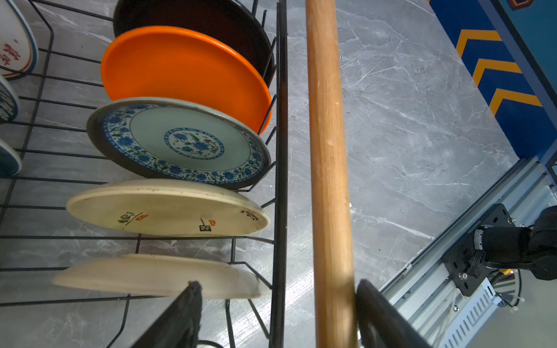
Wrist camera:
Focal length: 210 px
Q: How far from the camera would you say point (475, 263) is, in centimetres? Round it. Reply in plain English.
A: The depth is 36 cm.
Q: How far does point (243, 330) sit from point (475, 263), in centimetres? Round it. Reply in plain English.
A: 40 cm or so.
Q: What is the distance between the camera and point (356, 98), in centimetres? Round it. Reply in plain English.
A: Roughly 38 cm.
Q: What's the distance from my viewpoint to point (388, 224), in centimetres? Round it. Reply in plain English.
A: Estimated at 34 cm.
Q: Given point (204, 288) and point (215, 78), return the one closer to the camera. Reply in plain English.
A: That's point (204, 288).
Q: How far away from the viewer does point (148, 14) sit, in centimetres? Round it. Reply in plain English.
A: About 17 cm.
